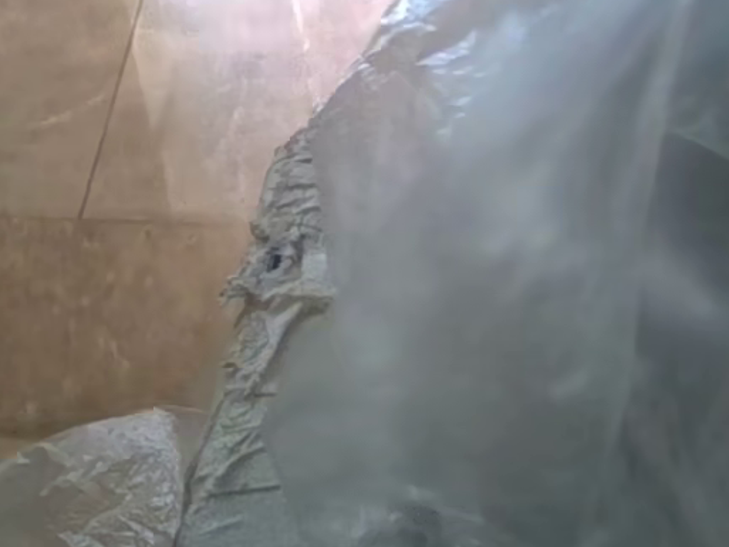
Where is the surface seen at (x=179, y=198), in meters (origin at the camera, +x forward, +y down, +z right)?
(0.988, -0.082, -0.202)

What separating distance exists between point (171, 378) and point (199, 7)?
553 millimetres

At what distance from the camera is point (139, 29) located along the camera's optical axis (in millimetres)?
1153

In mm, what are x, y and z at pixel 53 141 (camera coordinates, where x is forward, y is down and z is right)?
(1034, -153, -362)

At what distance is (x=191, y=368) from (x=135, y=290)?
0.111 m

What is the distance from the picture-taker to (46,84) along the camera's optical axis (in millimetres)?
1093

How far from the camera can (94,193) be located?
99.2 centimetres

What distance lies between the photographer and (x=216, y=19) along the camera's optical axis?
45.90 inches

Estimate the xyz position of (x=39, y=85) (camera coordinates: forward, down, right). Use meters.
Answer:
(1.089, -0.230, -0.400)

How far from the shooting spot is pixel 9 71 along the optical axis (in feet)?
3.616

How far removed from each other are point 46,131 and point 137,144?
11.2 centimetres

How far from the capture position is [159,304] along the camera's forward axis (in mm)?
908

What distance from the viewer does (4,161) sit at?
101.5 cm

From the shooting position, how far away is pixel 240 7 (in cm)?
118.2

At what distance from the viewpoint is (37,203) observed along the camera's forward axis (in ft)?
3.222
